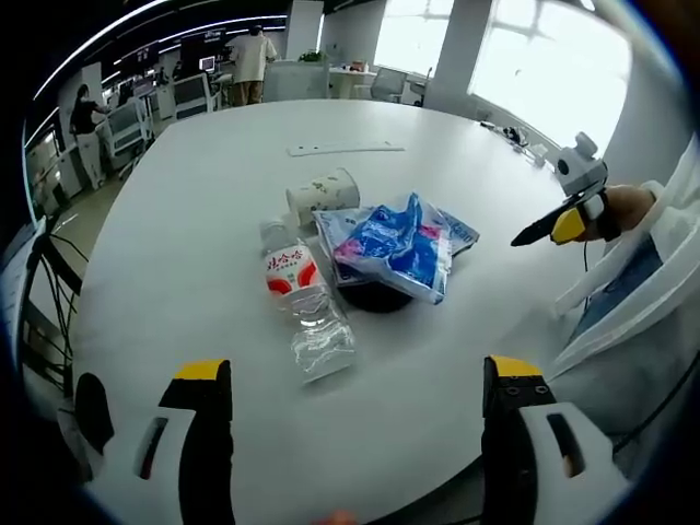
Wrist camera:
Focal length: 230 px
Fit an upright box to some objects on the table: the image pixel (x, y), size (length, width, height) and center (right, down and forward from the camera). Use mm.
clear plastic bottle: [323, 342], [163, 49, 58], [-51, 26, 213] mm

